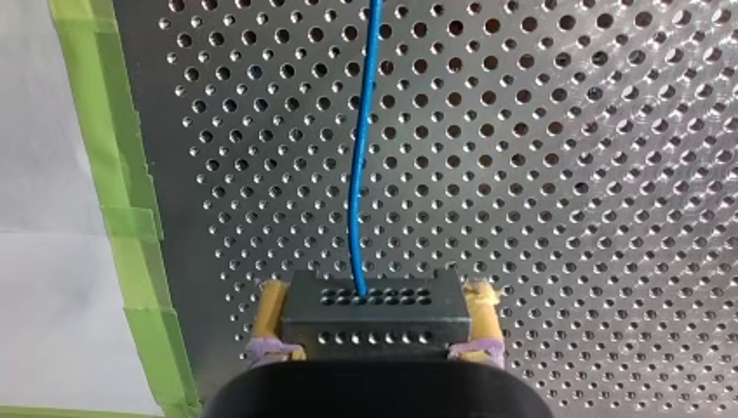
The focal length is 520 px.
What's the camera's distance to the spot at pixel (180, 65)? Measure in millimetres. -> 319 millimetres.
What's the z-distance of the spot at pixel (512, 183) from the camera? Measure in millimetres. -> 335 millimetres.
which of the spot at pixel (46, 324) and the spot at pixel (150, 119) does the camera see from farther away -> The spot at pixel (46, 324).
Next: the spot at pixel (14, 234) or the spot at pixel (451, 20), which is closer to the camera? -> The spot at pixel (451, 20).
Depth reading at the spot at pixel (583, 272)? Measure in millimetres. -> 361 millimetres.
